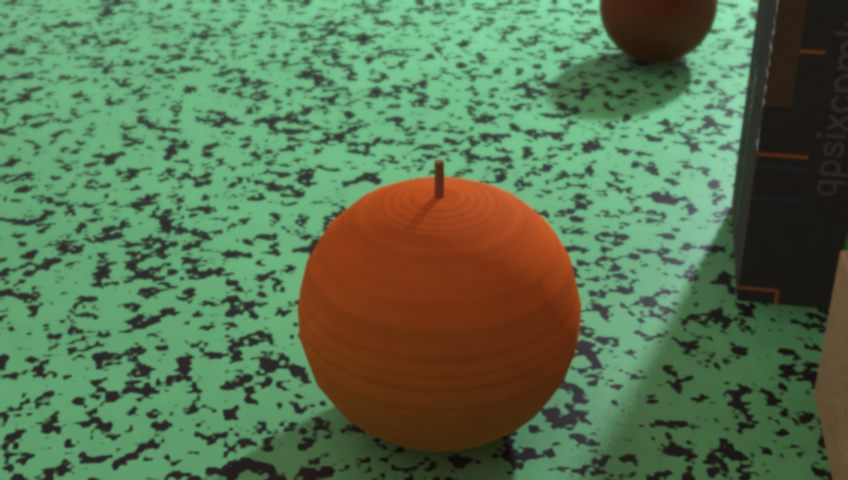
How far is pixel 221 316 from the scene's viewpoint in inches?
15.78

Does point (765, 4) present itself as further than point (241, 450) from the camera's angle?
Yes

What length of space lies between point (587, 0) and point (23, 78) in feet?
1.01

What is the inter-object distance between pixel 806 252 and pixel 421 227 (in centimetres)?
15.1

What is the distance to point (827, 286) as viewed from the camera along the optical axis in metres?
0.40

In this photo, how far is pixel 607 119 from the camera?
0.54 m

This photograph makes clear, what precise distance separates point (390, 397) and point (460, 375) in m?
0.02

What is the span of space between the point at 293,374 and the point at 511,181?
0.499ft

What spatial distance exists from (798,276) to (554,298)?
12.5 cm

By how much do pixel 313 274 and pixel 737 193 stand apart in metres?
0.19

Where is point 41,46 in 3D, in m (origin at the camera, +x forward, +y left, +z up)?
(0.627, 0.197, 0.100)

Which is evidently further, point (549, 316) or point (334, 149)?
point (334, 149)

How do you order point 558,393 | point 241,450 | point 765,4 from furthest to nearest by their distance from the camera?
point 765,4
point 558,393
point 241,450

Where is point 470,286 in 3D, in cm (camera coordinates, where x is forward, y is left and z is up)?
(30.0, -1.1, -1.1)

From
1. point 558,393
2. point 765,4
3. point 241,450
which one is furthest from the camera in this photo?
point 765,4

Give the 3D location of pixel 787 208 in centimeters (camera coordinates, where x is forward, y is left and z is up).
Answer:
(38.7, -11.6, 1.0)

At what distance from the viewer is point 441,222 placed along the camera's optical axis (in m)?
0.31

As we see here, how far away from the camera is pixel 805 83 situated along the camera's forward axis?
1.203 ft

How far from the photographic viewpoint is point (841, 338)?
328 mm

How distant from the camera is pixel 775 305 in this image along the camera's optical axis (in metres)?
0.41

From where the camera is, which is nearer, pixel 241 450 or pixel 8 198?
pixel 241 450

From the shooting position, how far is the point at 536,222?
0.32 meters

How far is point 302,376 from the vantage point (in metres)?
0.37
